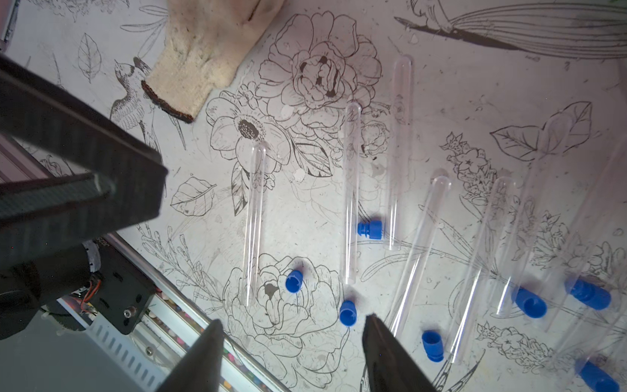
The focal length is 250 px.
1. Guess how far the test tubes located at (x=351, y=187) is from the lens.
Around 23.2 centimeters.
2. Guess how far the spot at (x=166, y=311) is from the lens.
Around 28.4 centimeters.
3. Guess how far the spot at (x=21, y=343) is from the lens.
Around 32.4 centimeters.
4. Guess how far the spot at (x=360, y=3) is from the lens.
Around 21.8 centimeters.
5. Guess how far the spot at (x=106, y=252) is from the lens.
Around 27.8 centimeters.
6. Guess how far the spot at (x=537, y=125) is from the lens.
Around 20.9 centimeters.
